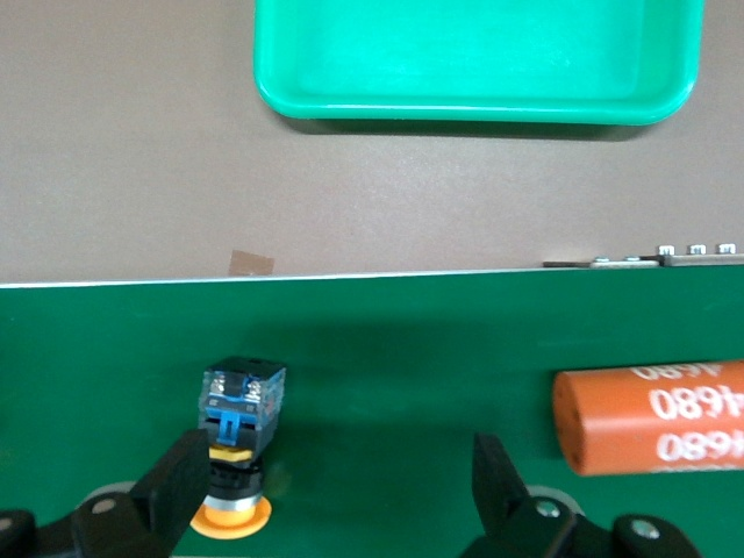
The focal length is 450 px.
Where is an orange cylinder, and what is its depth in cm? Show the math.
Pixel: (670, 417)
Edges: (647, 367), (653, 471)
Apparent span = √((653 − 647)² + (471 − 367)²) = 104 px
True span ≈ 4.5 cm
Depth = focal length × true span / apparent span = 450 × 4.5 / 104 = 19.5 cm
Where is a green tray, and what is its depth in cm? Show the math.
Pixel: (536, 61)
Edges: (255, 62), (698, 62)
Apparent span = 698 − 255 = 443 px
True span ≈ 25.2 cm
Depth = focal length × true span / apparent span = 450 × 25.2 / 443 = 25.6 cm
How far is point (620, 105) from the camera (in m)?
0.26
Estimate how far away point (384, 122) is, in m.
0.29
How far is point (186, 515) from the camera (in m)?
0.13
